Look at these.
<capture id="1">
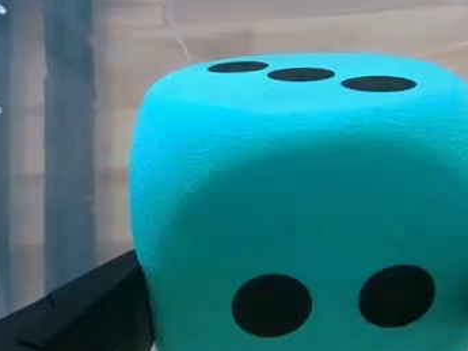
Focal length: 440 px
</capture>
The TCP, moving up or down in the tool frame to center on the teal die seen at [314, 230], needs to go 0.019 m up.
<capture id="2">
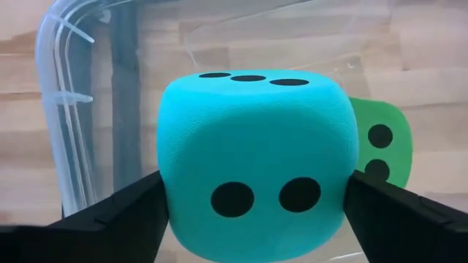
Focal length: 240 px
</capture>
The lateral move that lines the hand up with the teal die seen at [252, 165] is 0.004 m left.
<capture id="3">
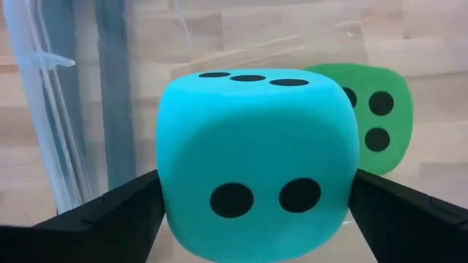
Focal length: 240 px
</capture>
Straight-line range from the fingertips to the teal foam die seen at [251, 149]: 0.032 m.
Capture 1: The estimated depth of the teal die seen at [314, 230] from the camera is 0.081 m.
